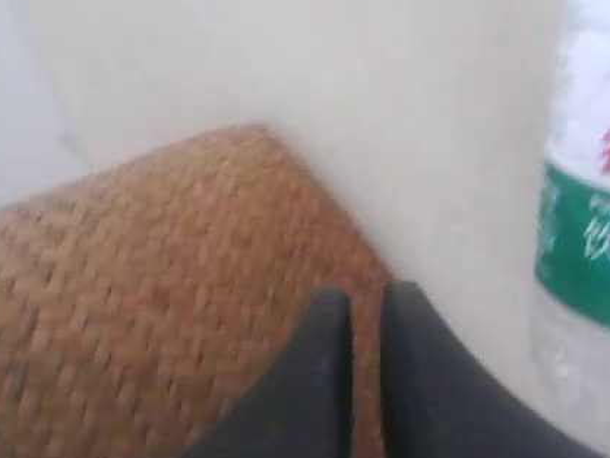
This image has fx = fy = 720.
what is distance of pixel <284, 29> to the camera
A rough figure will do. Answer in a sentence.
Seen from the camera, pixel <284, 29> lies at a depth of 0.33 m.
Measure pixel <284, 29> to pixel <411, 69>, straight line. A rough figure will do. Tell me briefly.
distance from pixel <284, 29> to pixel <411, 69> is roughly 0.07 m
Is pixel <411, 69> nearer to the point the photo was taken from than pixel <117, 366>? Answer yes or no.
no
What's the spatial distance between pixel <388, 250> and pixel <552, 394>? A rough figure will do. Tell me briefly.
The estimated distance from pixel <552, 394> to pixel <388, 250> is 0.09 m.
If I'm looking through this camera, how far away is pixel <180, 91>? A rough figure will do. Answer in a sentence.
The distance from the camera to pixel <180, 91> comes out to 0.40 m.
Distance, pixel <180, 91> to pixel <117, 366>? A rough figure will do. Tell me briefly.
Between pixel <180, 91> and pixel <117, 366>, the distance is 0.21 m.
Pixel <147, 318> is how far from the camera? A rough figure will do. Tell me briefly.
The z-distance from the camera to pixel <147, 318> is 0.25 m.
Pixel <552, 394> is how far from the camera? A rough figure will do. Tell me briefly.
The depth at pixel <552, 394> is 0.29 m.
